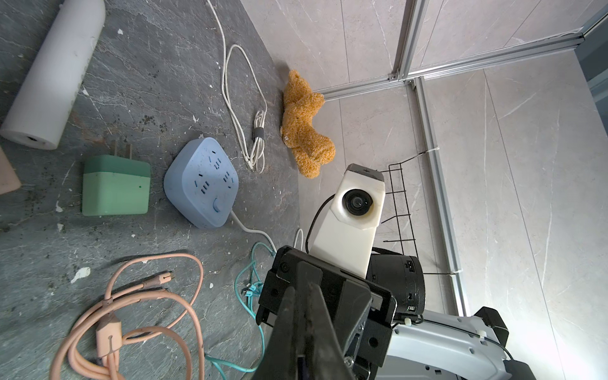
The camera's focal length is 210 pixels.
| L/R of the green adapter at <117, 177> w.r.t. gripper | left |
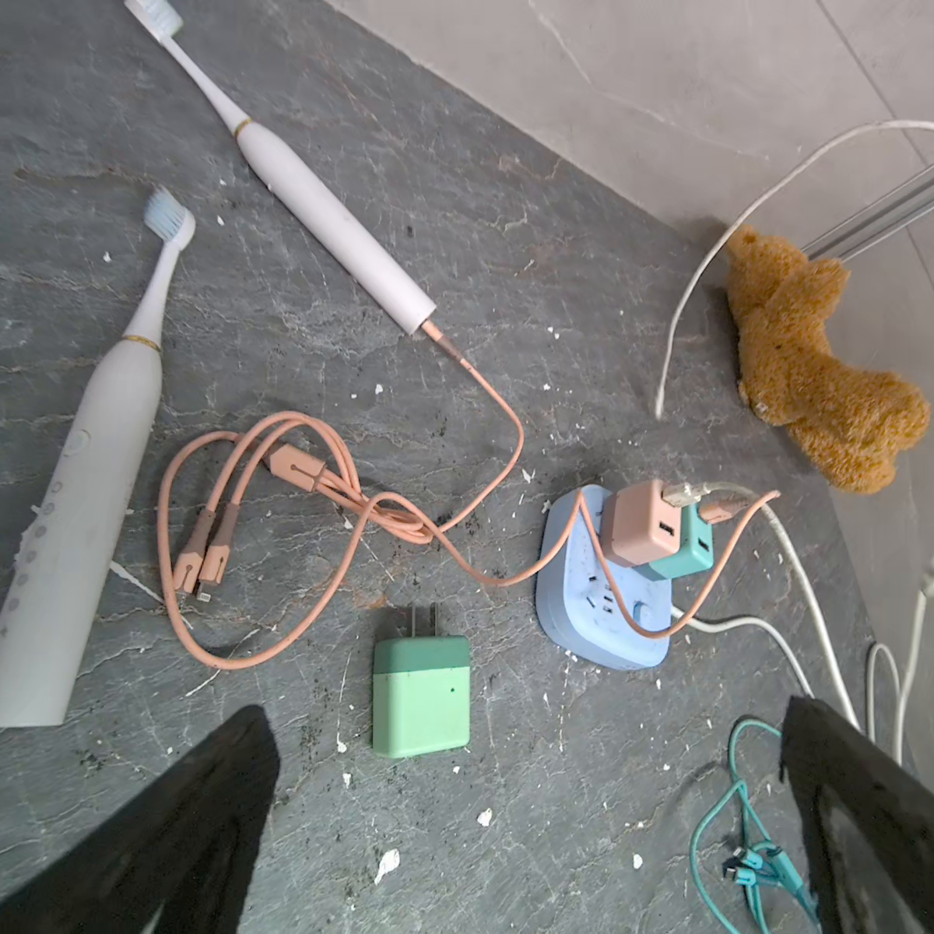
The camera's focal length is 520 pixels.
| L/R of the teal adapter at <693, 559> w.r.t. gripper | right |
